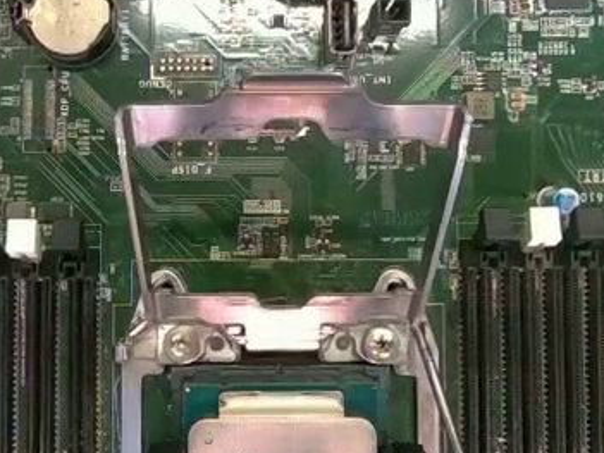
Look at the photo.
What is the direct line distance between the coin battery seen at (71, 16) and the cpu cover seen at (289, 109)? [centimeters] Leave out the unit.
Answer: 5.7
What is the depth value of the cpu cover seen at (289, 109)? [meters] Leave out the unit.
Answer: 0.165
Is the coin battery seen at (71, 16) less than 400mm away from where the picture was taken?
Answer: yes
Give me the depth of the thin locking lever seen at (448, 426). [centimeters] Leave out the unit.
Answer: 16.7
